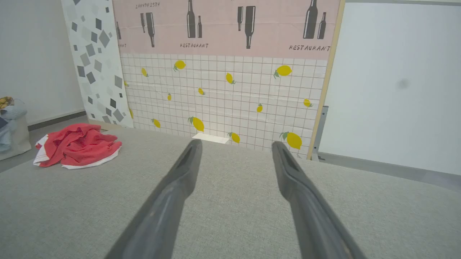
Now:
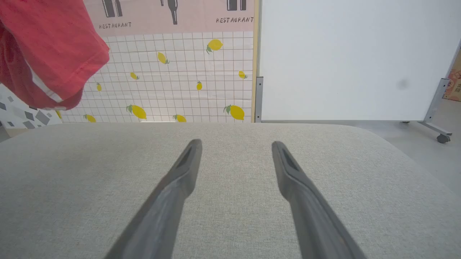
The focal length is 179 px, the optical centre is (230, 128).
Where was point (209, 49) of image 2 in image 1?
[276, 74]
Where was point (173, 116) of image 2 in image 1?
[228, 133]
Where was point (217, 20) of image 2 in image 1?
[291, 47]
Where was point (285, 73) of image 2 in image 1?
[356, 107]
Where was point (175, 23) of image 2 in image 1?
[248, 47]
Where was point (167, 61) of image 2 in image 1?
[233, 81]
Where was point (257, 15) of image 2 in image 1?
[335, 45]
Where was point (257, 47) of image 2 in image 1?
[329, 77]
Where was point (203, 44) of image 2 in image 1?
[271, 69]
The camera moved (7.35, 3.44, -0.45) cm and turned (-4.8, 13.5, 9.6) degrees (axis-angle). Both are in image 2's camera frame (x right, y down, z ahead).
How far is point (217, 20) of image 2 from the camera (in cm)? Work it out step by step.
In image 1: (291, 47)
Lens distortion: small
Without the rotation = (291, 47) rotated by (4.8, -13.5, -9.6) degrees = (233, 26)
Disparity in x = 233 - 217 = 16 px
Pixels from centre = 233 - 230 = 3 px
Depth = (focal length * move right - pixels from centre * move ahead) / disparity = (179 * 7.35 - 3 * (-0.45)) / 16 = (1315.65 - (-1.35)) / 16 = 1317 / 16 = 82.3 cm
